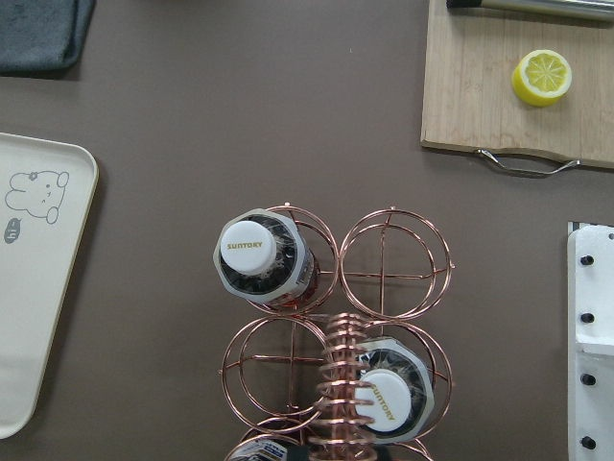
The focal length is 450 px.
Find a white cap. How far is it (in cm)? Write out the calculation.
Pixel: (247, 247)
Edges: (224, 231), (271, 263)
Apparent size = sqrt((271 - 224)^2 + (263 - 231)^2) = 57 px
Real size: about 4.0 cm
Depth = focal length * real size / apparent size = 450 * 4.0 / 57 = 31.6 cm
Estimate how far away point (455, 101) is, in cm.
50.9
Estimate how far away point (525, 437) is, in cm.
44.7
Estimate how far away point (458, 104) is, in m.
0.508
